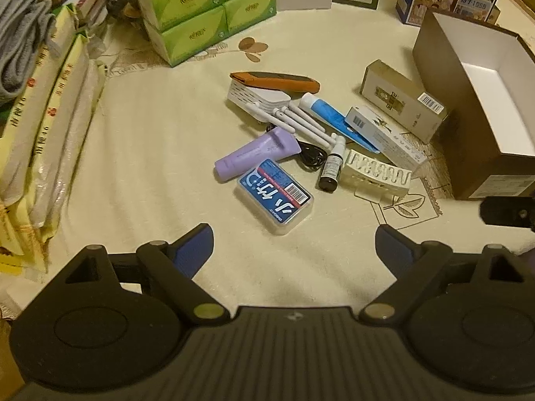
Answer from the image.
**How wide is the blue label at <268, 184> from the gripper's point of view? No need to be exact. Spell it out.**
Five centimetres

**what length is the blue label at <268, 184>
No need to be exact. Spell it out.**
Eight centimetres

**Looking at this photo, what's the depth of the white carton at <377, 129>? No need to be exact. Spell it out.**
Thirty-nine centimetres

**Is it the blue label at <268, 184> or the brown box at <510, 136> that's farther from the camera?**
The brown box

